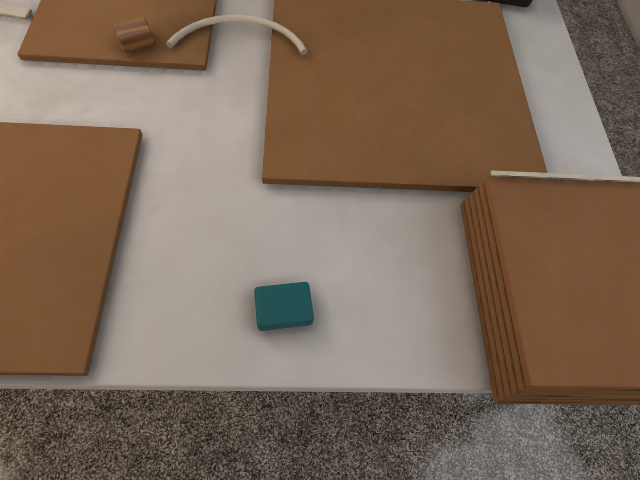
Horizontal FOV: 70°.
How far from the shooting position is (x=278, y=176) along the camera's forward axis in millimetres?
1208

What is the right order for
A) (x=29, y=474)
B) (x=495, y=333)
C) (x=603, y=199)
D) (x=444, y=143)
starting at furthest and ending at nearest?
(x=29, y=474) > (x=444, y=143) > (x=603, y=199) > (x=495, y=333)

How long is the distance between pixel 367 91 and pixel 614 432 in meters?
1.56

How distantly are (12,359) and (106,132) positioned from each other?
0.61 metres

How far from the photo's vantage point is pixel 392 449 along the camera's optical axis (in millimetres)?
1631

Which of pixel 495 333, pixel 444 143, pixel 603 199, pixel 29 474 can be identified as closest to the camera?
pixel 495 333

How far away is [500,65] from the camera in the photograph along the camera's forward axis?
1.47 m

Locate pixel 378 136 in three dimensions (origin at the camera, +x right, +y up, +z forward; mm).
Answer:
(167, 295, 1297)

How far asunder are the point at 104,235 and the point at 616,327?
1162mm

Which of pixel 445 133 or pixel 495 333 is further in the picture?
pixel 445 133

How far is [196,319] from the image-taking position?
104.5cm

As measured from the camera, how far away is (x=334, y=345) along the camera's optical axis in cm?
104.1

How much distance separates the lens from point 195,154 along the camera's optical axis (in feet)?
4.12

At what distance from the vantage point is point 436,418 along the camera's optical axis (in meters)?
1.69

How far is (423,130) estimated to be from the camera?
1320mm

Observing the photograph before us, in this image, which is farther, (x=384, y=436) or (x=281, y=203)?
(x=384, y=436)

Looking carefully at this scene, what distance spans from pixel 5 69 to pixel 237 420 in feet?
4.43

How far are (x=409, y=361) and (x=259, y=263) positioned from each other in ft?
1.39

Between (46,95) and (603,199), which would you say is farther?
(46,95)

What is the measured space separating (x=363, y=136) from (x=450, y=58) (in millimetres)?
454

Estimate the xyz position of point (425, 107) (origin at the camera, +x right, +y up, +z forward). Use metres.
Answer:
(0.316, 0.397, 1.362)

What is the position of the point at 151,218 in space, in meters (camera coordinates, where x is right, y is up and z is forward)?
(-0.428, 0.055, 1.156)

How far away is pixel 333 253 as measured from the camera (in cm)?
114.9
